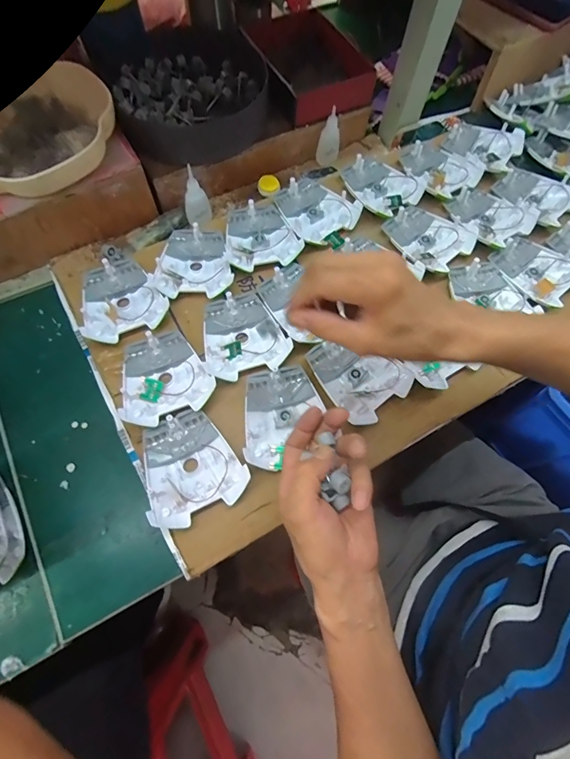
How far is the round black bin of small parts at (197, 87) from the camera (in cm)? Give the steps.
Opposite edges: (112, 96), (270, 96)
Actual size ≈ 22.3 cm
Size in the image = 270 - 112 = 158 px
Focal length ≈ 380 px
Distance from the camera = focal length * actual size / size in the image = 380 * 22.3 / 158 = 53.6 cm
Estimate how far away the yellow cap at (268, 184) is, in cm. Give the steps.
Opposite edges: (257, 185), (280, 185)
Actual size ≈ 3.5 cm
Size in the image = 280 - 257 = 23 px
Distance from the camera = focal length * actual size / size in the image = 380 * 3.5 / 23 = 57.8 cm
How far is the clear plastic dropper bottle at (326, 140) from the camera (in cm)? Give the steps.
Opposite edges: (335, 106), (321, 167)
Actual size ≈ 9.2 cm
Size in the image = sqrt((335 - 321)^2 + (167 - 106)^2) = 63 px
Distance from the camera = focal length * actual size / size in the image = 380 * 9.2 / 63 = 55.5 cm
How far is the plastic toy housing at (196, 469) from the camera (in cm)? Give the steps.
Opposite edges: (185, 409), (185, 529)
Actual size ≈ 12.4 cm
Size in the image = 529 - 409 = 120 px
Distance from the camera = focal length * actual size / size in the image = 380 * 12.4 / 120 = 39.3 cm
